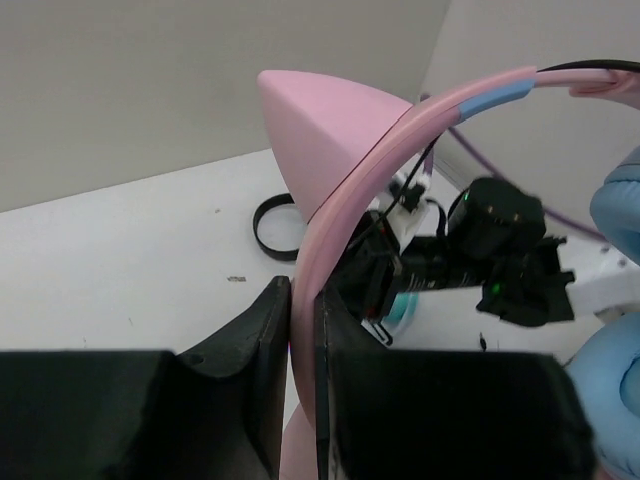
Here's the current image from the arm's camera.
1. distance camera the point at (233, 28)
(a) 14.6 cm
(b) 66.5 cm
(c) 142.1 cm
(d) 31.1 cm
(b)
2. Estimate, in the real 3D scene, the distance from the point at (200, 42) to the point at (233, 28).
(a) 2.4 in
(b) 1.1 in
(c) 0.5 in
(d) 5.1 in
(a)
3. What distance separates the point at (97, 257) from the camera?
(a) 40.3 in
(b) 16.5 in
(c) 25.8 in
(c)
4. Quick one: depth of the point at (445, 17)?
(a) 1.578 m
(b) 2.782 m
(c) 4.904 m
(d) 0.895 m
(d)
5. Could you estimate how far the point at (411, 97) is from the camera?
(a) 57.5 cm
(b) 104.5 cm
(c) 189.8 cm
(b)
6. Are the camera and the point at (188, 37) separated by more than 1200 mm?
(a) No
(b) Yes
(a)
